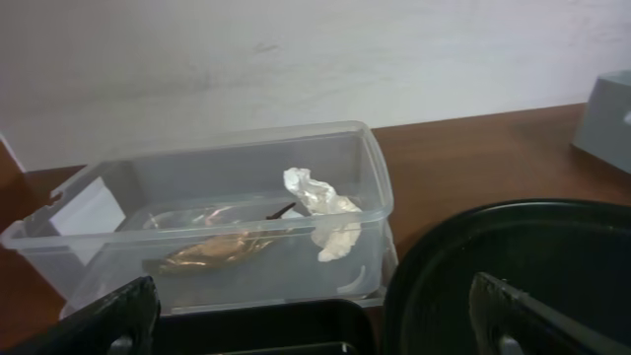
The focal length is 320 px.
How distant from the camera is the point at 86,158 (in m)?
0.624

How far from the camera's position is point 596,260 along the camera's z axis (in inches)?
11.71

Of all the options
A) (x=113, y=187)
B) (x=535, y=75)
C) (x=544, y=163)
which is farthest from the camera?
(x=535, y=75)

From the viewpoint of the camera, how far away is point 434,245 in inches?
12.75

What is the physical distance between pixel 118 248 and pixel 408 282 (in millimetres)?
246

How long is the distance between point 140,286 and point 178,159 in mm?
350

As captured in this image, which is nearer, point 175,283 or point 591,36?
point 175,283

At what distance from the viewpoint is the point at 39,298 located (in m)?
0.339

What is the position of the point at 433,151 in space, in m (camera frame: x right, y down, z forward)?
(0.192, -0.044, 0.523)

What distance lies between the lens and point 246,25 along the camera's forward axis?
525mm

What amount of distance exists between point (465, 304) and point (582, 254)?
135 millimetres

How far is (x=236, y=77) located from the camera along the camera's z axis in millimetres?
564

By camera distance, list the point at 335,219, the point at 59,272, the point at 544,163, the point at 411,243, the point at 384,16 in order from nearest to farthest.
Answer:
the point at 335,219 < the point at 59,272 < the point at 411,243 < the point at 544,163 < the point at 384,16

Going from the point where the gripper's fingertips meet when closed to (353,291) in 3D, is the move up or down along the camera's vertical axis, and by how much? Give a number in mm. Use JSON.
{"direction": "down", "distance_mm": 70}

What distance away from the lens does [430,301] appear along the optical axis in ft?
0.920

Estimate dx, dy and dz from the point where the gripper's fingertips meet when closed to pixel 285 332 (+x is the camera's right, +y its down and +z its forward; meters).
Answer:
(-0.024, 0.090, 0.160)

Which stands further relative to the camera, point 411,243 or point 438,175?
point 438,175

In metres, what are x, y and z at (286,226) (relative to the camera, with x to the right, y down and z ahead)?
(-0.022, 0.035, 0.232)

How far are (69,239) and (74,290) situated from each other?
0.238ft

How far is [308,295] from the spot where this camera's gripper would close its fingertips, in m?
0.212

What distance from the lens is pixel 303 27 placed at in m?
0.531

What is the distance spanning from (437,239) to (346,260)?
11.4 centimetres

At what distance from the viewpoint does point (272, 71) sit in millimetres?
563

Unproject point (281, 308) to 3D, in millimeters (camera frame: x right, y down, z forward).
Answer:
(-27, 99, 245)

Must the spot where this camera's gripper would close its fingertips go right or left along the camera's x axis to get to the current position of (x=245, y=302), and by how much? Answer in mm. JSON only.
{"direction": "left", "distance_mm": 64}

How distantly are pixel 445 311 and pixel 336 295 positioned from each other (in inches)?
3.69

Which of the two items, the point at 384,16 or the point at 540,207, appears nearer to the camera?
the point at 540,207
